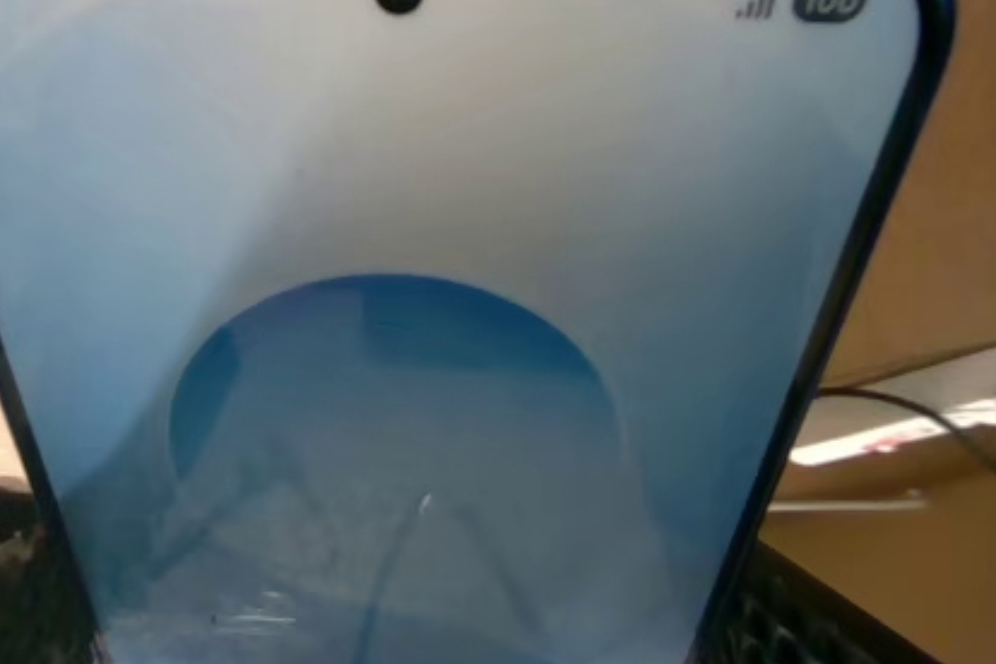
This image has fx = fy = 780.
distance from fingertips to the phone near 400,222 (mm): 50
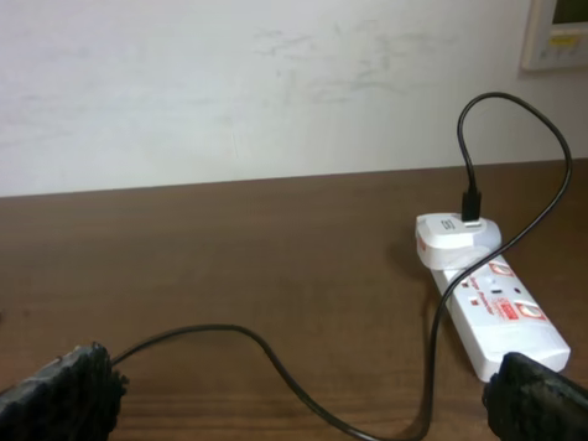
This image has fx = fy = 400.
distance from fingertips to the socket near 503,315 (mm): 260
